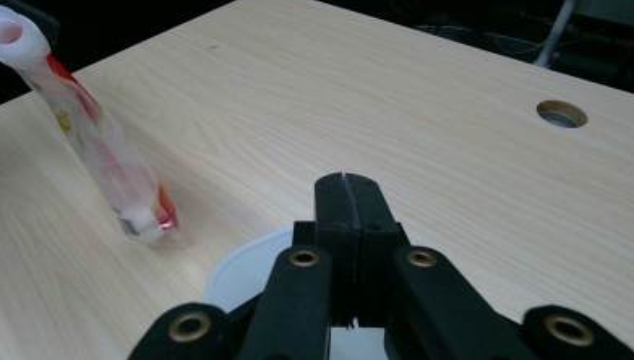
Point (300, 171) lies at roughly 34.0 cm from the camera.
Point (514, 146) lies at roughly 35.3 cm from the camera.
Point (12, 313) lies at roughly 25.5 cm from the camera.
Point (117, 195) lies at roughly 22.7 cm from the camera.
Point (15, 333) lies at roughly 24.5 cm from the camera.
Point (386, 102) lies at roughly 40.9 cm from the camera.
